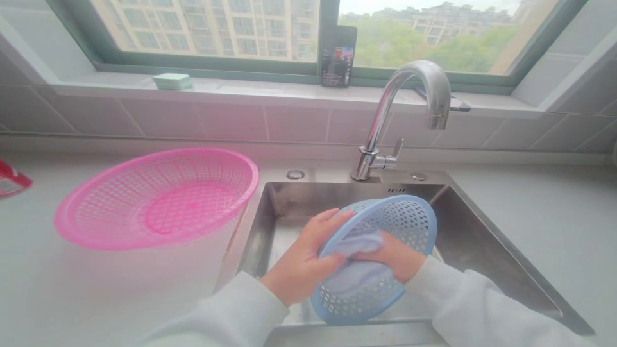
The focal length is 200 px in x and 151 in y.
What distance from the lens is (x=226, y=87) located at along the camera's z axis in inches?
18.73

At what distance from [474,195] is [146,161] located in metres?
0.83

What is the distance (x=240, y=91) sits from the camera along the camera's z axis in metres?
0.45

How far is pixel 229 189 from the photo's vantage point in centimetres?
47.3

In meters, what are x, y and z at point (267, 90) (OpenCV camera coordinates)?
(-0.096, -0.257, 0.461)

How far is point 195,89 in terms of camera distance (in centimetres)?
46.3

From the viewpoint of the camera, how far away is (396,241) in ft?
0.96

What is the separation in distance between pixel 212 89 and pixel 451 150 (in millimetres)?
662

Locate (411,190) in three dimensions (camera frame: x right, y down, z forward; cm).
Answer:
(48.3, 10.3, 92.6)

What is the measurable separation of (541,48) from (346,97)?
517 mm

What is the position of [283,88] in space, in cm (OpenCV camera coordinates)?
(-6.0, -27.5, 47.8)

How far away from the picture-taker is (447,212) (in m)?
0.49

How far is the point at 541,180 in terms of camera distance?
0.53 meters

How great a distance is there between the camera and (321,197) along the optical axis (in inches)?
32.46

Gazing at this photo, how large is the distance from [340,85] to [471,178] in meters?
0.52

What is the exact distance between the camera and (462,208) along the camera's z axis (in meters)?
0.44
